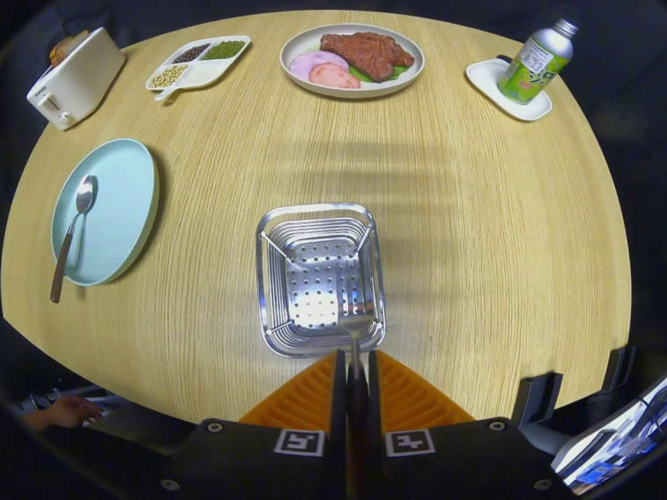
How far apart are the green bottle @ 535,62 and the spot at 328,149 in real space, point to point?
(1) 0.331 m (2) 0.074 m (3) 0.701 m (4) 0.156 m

(1) 0.331 m

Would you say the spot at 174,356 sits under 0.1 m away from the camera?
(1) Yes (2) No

(2) No

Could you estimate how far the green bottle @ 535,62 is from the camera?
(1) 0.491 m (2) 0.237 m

(2) 0.237 m

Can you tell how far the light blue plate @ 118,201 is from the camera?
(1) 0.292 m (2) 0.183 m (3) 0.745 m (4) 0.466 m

(1) 0.292 m

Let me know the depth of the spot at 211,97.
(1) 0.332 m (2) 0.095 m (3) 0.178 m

(1) 0.332 m

